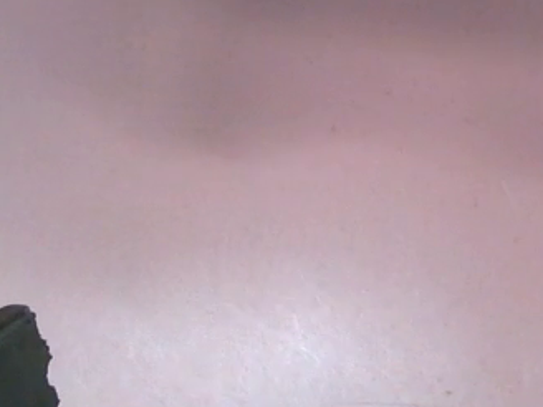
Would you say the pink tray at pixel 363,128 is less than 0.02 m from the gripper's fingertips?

No

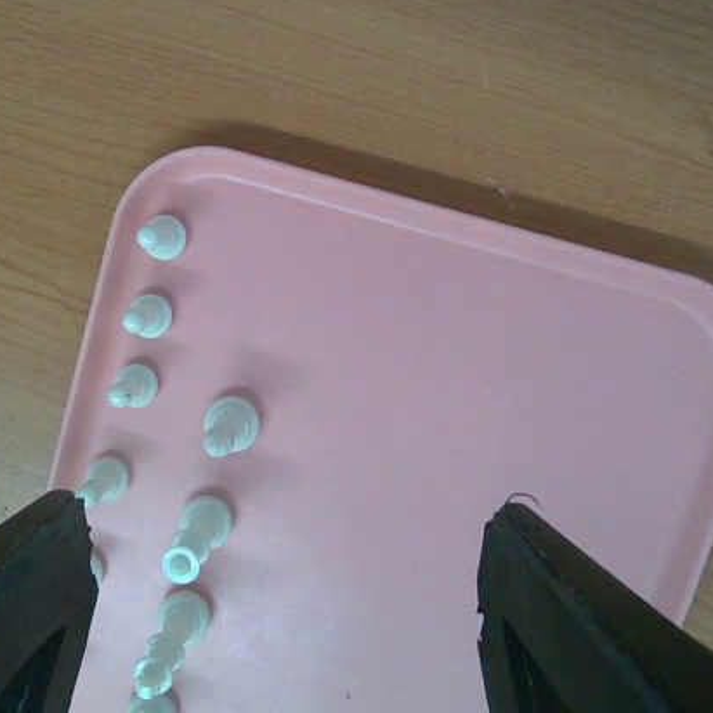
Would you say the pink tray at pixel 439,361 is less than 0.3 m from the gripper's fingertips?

Yes

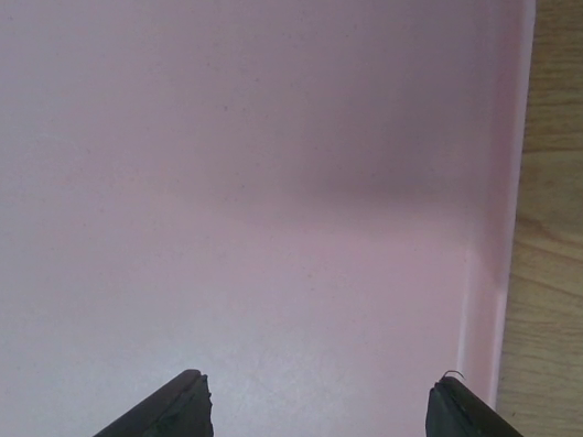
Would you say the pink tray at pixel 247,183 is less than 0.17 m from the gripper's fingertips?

Yes

